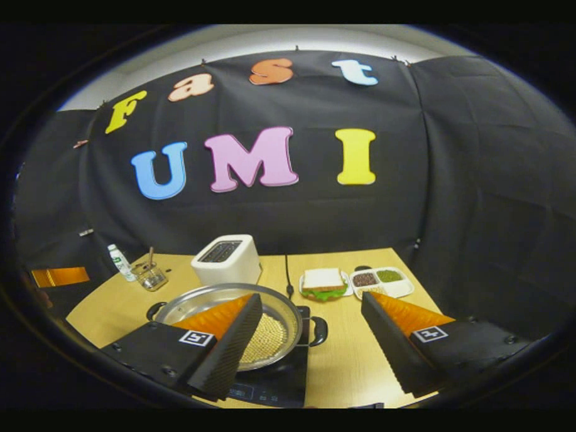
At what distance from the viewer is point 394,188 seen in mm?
671

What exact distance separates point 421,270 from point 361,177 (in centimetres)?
62.0

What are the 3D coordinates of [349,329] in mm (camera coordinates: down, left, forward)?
(259, -119, 303)

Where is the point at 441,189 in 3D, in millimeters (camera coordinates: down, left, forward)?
(-148, -630, 585)

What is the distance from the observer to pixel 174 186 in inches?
29.08

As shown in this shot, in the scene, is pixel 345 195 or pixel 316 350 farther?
pixel 345 195

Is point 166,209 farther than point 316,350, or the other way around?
point 166,209

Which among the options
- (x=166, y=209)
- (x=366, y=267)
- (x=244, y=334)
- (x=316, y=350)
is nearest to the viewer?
(x=244, y=334)

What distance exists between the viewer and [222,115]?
626 millimetres

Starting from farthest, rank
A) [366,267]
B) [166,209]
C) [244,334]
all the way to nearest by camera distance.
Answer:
[166,209] > [366,267] > [244,334]

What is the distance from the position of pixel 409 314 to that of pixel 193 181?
0.840 meters

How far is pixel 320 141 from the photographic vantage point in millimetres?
639

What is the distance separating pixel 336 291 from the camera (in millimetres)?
419

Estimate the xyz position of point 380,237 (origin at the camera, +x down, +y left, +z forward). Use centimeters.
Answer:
(9.8, -39.9, 74.7)

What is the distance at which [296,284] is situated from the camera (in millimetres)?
515

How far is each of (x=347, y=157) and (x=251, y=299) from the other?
0.661 m

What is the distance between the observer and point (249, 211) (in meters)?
0.752

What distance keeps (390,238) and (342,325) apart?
568mm

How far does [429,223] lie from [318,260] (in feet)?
1.821

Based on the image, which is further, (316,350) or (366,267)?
(366,267)

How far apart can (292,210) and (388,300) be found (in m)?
0.637

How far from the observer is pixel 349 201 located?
707 millimetres

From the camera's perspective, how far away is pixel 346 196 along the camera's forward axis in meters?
0.701
